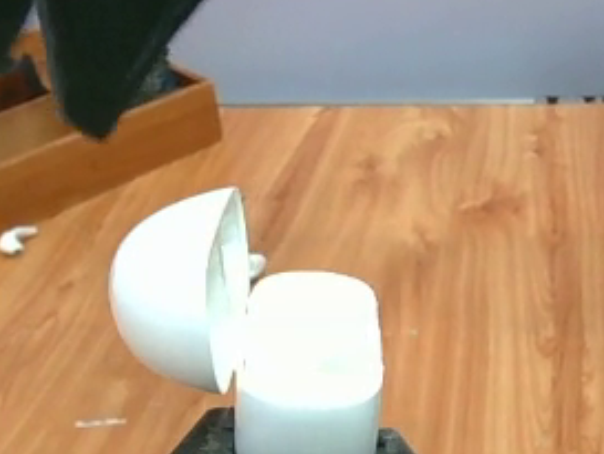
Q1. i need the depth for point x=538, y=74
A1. Estimated at 77.8 centimeters.

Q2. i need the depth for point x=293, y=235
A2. Estimated at 56.4 centimeters.

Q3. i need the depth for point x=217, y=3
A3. Estimated at 80.7 centimeters.

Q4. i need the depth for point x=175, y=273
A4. Estimated at 11.3 centimeters.

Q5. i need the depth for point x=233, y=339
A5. Estimated at 12.2 centimeters.

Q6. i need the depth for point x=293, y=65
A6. Estimated at 82.6 centimeters.

